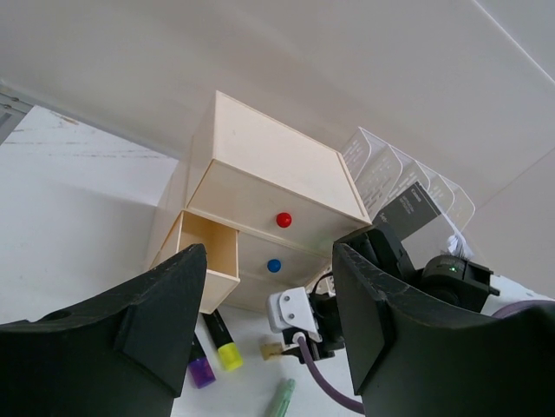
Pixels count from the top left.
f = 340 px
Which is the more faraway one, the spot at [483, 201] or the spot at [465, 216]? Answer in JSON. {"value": "spot at [483, 201]"}
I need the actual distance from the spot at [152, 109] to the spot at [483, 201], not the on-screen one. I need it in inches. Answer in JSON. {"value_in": 35.7}
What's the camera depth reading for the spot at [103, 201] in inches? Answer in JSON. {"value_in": 21.2}
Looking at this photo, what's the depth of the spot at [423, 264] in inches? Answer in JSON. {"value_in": 23.1}
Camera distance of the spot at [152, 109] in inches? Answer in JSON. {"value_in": 26.2}
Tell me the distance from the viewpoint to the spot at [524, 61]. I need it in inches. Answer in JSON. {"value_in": 27.5}
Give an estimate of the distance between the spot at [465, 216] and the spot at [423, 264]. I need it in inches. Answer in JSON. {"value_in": 8.4}
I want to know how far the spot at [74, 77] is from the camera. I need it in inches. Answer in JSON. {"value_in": 24.0}
